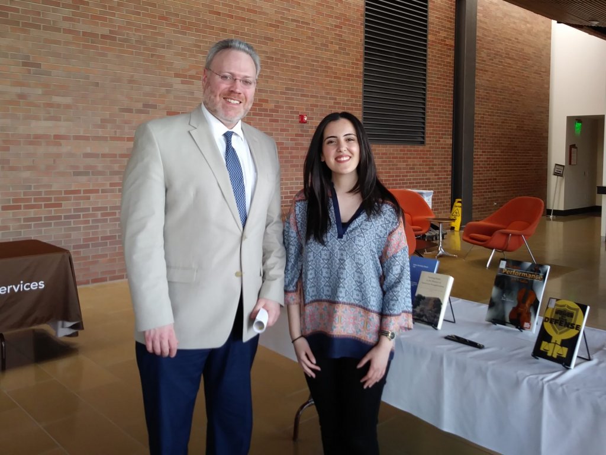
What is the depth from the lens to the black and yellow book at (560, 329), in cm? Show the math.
Edge pixels: (571, 301), (552, 362)
True span parallel to the image plane ≈ 21.4 cm
Span in pixels = sqrt((571 - 552)^2 + (362 - 301)^2) = 64 px
Focal length ≈ 540 px
Distance = focal length * true span / span in pixels = 540 * 21.4 / 64 = 180.6 cm
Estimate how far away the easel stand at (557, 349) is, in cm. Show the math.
Edge pixels: (531, 353), (589, 353)
True span parallel to the image plane ≈ 19.6 cm
Span in pixels = 589 - 531 = 58 px
Distance = focal length * true span / span in pixels = 540 * 19.6 / 58 = 182.5 cm
